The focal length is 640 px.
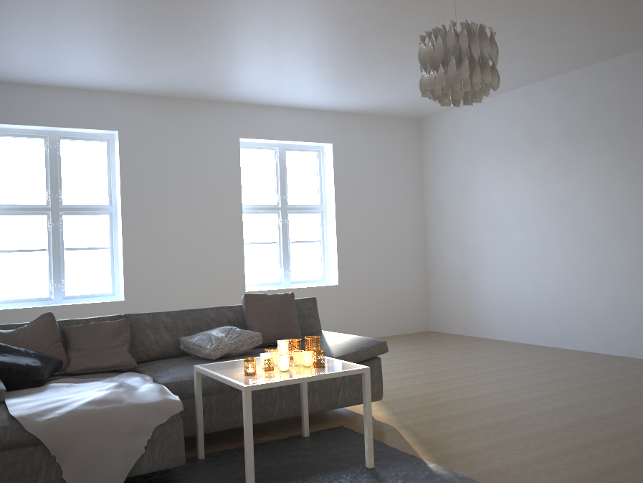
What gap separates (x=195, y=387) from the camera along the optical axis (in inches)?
136

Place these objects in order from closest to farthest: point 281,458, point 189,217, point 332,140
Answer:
point 281,458, point 189,217, point 332,140

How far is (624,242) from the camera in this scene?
5.83 m

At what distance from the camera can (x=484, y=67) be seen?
270 cm

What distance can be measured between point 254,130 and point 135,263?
78.0 inches

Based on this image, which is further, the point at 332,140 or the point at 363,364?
the point at 332,140

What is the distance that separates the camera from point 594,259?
6.11m

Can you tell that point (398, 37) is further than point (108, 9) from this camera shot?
Yes

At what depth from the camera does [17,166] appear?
6.23 metres

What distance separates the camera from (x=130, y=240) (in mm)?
6487

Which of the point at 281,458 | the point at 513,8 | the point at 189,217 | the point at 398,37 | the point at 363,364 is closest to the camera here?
the point at 281,458

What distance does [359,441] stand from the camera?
3610 millimetres

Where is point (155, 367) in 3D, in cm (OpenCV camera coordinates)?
(-102, 78, 395)

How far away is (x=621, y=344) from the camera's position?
19.3ft

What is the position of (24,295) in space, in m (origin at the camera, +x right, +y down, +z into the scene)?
(-2.87, 0.52, 6.22)

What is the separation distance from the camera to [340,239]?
7708mm

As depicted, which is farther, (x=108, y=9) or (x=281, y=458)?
(x=108, y=9)

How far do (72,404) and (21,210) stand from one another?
3.83m

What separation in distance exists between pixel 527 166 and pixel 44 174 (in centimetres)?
499

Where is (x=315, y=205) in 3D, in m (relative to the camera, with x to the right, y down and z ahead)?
(-0.08, -0.44, 7.81)

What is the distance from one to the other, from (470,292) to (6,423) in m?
5.83

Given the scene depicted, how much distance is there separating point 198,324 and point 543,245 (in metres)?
3.94

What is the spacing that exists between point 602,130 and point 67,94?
204 inches
